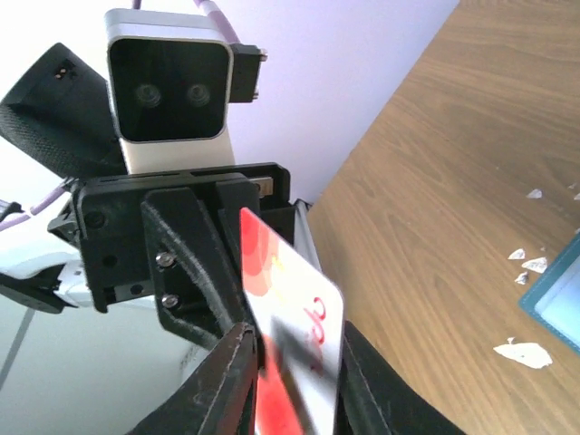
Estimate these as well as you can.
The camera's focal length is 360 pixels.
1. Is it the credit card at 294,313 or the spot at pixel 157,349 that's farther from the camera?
The spot at pixel 157,349.
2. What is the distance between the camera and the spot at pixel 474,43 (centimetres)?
44.1 cm.
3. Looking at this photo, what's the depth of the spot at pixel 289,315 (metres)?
0.084 m.
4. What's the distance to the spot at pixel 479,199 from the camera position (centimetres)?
32.5 cm.
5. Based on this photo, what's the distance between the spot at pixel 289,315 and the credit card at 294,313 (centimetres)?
0.3 cm.
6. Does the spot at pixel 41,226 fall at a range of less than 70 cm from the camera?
Yes.
